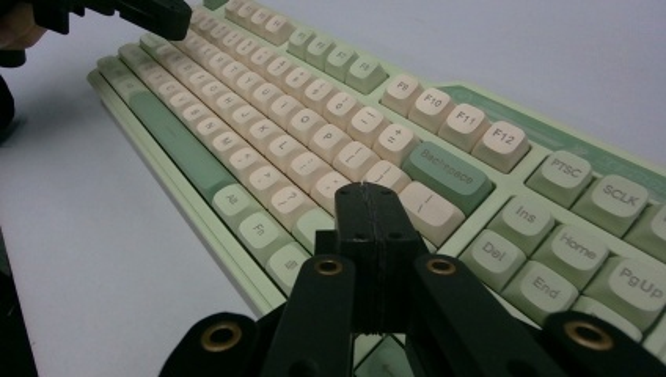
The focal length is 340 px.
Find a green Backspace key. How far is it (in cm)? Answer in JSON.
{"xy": [448, 178], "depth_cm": 14.3}
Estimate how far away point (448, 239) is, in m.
0.14
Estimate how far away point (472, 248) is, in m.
0.13
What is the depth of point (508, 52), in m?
0.24
